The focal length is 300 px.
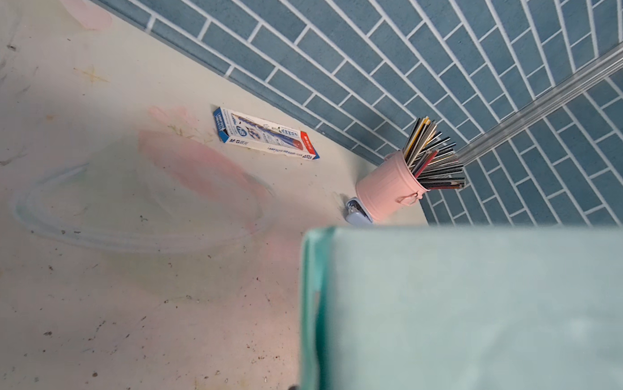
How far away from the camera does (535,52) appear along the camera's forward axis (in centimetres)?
65.0

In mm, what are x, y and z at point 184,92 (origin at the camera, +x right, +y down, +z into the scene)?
(-174, -127, 424)

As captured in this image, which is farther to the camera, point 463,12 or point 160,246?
point 463,12

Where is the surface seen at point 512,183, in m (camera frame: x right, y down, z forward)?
(0.518, -0.023, 0.783)

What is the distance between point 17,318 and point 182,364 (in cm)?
11.7

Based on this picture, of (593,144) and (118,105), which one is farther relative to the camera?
(593,144)

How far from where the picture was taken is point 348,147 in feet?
2.505

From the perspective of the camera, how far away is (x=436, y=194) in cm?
92.5

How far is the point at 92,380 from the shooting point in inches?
8.07

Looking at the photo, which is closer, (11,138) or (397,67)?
(11,138)

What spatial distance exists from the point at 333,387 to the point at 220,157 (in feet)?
1.205

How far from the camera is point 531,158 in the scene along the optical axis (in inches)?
30.19

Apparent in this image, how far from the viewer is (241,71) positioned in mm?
549

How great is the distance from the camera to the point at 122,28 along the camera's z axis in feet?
1.330

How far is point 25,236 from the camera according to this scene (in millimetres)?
224

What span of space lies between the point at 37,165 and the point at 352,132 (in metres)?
0.584

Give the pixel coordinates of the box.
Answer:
(521,350)

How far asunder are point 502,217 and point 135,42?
846 millimetres
